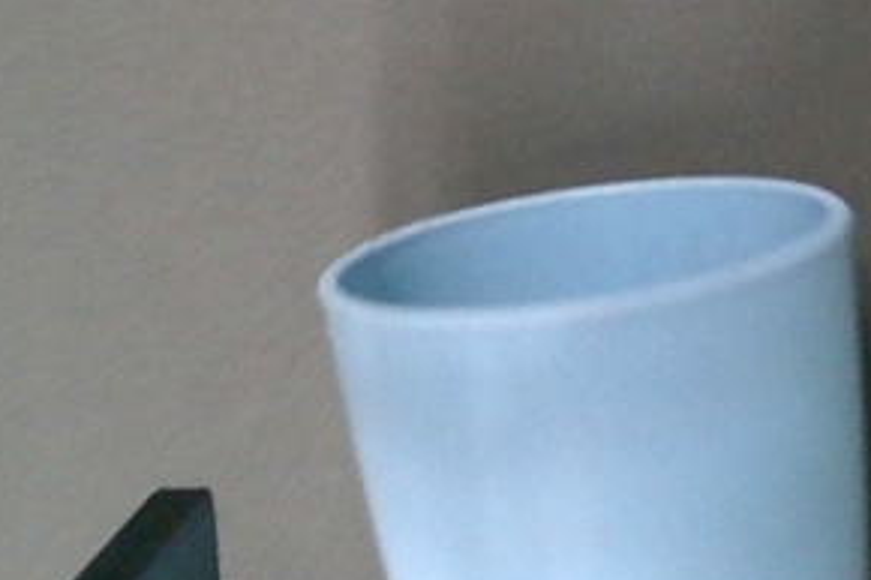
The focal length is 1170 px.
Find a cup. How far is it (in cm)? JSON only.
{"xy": [599, 383], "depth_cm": 15.0}
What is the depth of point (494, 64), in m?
0.214
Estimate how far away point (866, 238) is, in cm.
21.2
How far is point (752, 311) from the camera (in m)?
0.161
